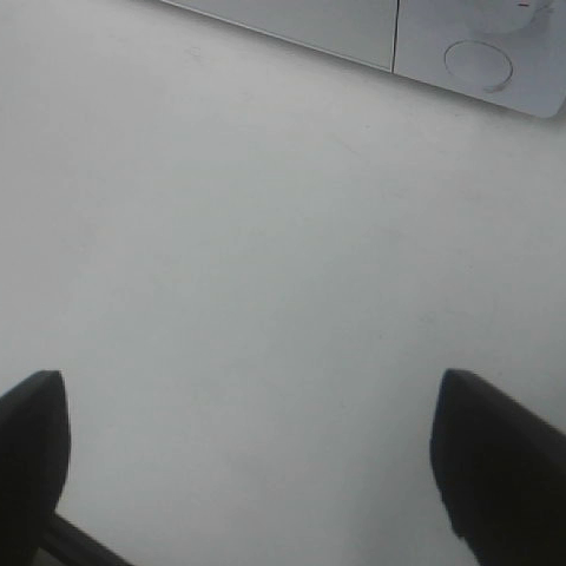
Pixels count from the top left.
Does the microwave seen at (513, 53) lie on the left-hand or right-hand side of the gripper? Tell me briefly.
Right, as far as I can tell.
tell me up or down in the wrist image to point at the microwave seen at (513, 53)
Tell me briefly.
Up, in the camera frame.
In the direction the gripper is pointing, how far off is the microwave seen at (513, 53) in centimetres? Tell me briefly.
Approximately 21.1 centimeters.
